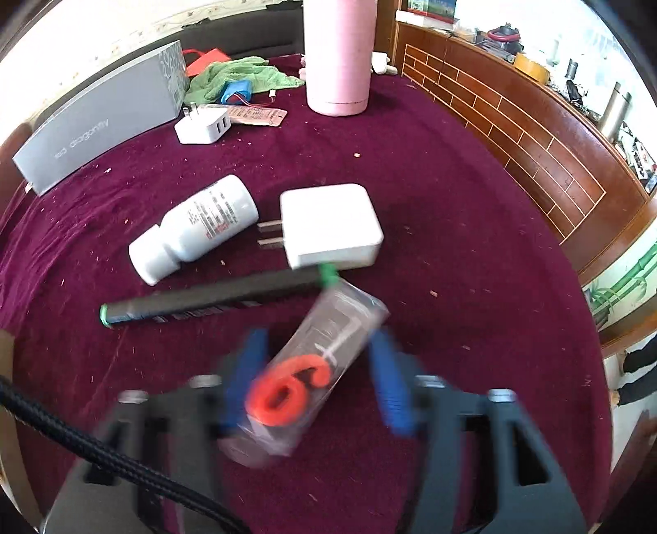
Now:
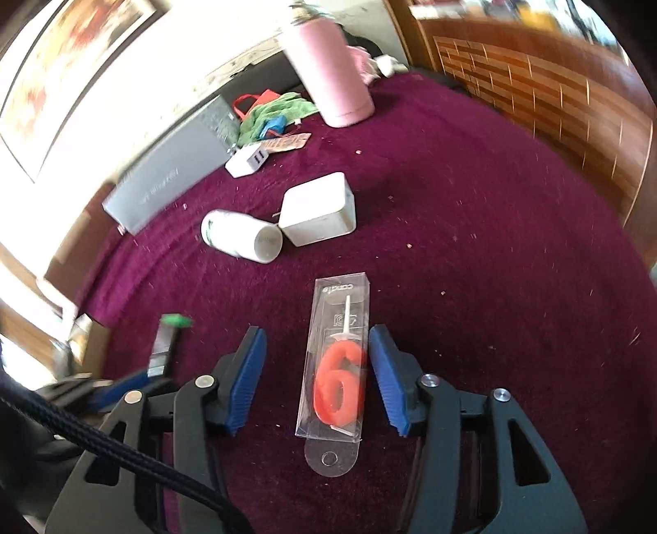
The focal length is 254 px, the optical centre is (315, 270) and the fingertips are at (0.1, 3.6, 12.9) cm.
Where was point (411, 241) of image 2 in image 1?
[433, 288]
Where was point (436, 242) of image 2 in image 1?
[456, 293]
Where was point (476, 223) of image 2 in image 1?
[490, 278]
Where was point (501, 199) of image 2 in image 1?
[507, 256]
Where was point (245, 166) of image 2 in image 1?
[202, 133]
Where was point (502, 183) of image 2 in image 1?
[508, 239]
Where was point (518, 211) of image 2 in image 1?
[522, 272]
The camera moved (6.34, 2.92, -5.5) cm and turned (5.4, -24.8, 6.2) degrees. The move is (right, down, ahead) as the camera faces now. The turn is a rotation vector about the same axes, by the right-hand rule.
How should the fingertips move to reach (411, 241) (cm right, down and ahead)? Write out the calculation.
Match in image 1: (433, 288)
Lens distortion: small
Corrected for the turn = (433, 288) rotated by (-5.4, 24.8, -6.2) degrees = (621, 299)
Shift in x = 621 - 411 = 210 px
Pixels from centre = 621 - 315 = 306 px
Depth = (focal length * move right - pixels from centre * move ahead) / shift = (254 * 6.34 - 306 * (-5.5)) / 210 = (1610.36 - (-1683)) / 210 = 3293.36 / 210 = 15.7 cm
Right of the camera: about 6.3 cm
Down from the camera: about -1.9 cm
Offset = (right, down, depth) - fingertips = (6.3, -1.9, 15.7) - (0.1, 3.6, 12.9) = (6.2, -5.5, 2.8) cm
Would closing now pinch that exact spot? no
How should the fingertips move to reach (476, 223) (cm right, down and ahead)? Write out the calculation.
Match in image 1: (490, 278)
Lens distortion: too large to triangulate
Depth by eye: about 13.3 cm
Right of the camera: about 10.0 cm
Down from the camera: about -2.9 cm
Offset = (right, down, depth) - fingertips = (10.0, -2.9, 13.3) - (0.1, 3.6, 12.9) = (9.9, -6.5, 0.4) cm
Would closing now pinch that exact spot? no
